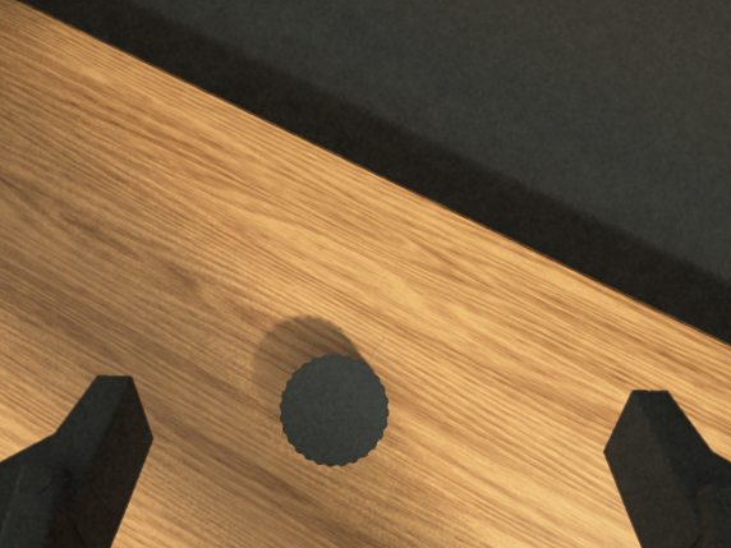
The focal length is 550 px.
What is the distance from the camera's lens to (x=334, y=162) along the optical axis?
0.955 ft

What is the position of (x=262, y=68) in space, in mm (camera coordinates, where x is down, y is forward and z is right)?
(-157, 423, -79)

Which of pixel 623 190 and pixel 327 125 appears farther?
pixel 327 125

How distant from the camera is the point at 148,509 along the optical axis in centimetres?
25.9

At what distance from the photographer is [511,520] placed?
0.834ft

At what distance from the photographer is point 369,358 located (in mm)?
270

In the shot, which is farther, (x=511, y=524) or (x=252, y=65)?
(x=252, y=65)

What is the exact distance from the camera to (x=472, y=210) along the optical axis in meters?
0.479

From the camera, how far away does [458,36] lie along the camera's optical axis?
277 mm

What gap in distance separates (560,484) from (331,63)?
283 millimetres

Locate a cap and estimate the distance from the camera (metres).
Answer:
(334, 410), 0.250 metres

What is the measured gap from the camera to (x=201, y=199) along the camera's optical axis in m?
0.289

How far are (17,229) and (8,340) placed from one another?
5.8 cm

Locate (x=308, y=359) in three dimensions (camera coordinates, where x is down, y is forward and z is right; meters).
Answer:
(0.042, 0.271, -0.028)

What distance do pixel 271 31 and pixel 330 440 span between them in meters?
0.265

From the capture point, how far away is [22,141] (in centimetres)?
29.8

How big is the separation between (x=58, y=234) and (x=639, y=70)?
29.0cm

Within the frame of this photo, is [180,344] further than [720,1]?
Yes
